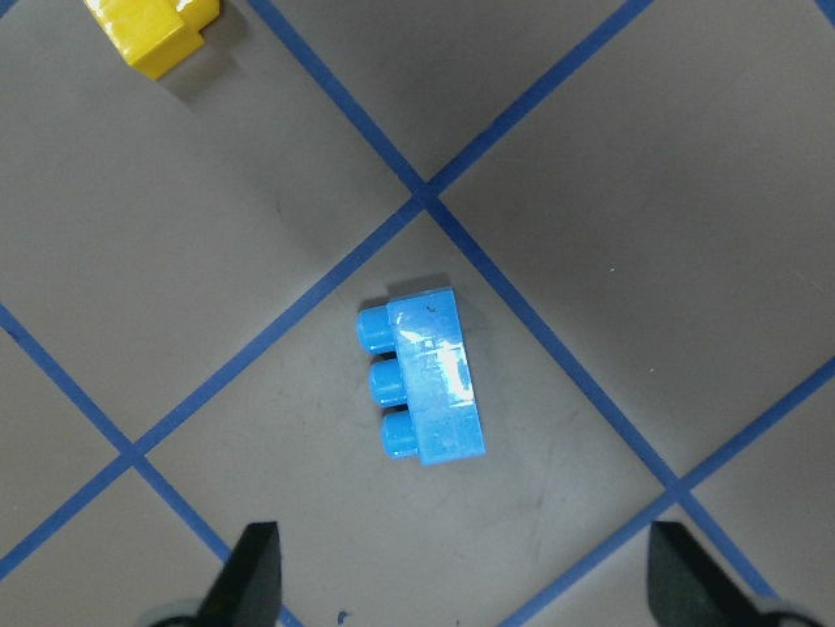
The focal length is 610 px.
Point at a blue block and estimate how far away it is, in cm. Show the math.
Position in the image: (415, 327)
Opposite edges: (402, 300), (436, 462)
Apparent size = √((436 − 402)² + (462 − 300)²) = 166 px
Real size ≈ 9.3 cm
Depth = focal length × real size / apparent size = 610 × 9.3 / 166 = 34.2 cm
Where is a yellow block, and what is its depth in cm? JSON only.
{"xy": [154, 33], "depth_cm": 30.9}
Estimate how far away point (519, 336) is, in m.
0.357
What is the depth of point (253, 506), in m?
0.381
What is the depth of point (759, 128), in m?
0.332
